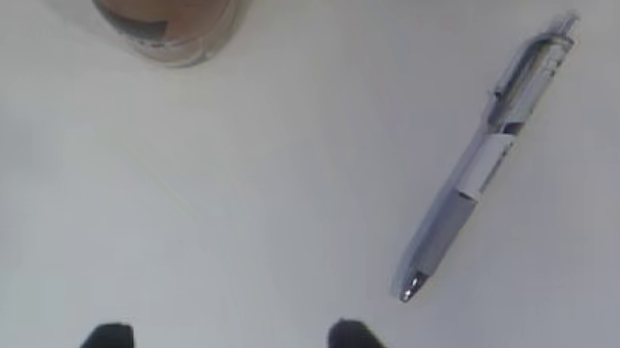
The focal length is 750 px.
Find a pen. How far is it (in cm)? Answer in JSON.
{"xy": [542, 57], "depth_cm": 33.9}
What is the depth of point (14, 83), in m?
0.37
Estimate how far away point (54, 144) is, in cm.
36.7
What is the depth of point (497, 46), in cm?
34.9
